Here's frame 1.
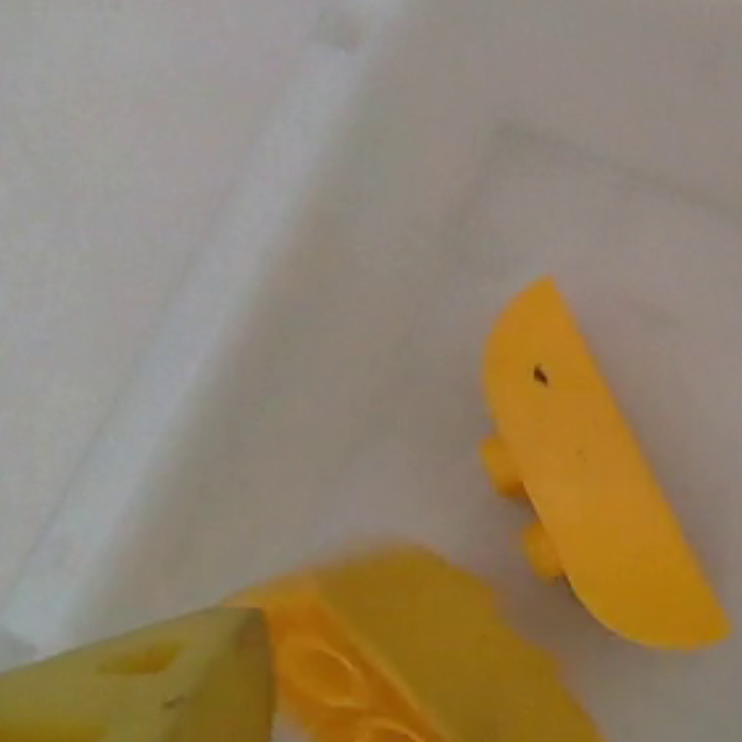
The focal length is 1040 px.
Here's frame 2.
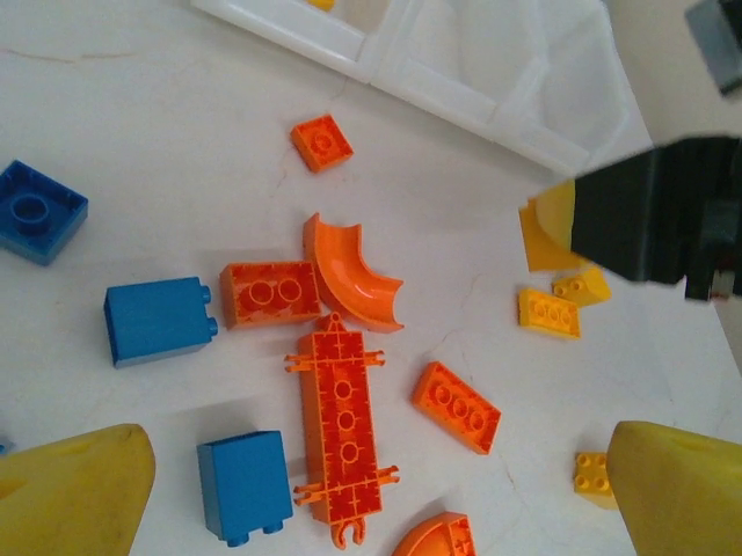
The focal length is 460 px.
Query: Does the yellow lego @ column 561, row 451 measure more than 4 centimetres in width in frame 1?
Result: No.
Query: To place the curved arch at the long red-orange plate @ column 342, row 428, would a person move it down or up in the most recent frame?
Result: Down.
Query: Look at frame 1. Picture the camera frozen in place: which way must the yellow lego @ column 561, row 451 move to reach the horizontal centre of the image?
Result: Left.
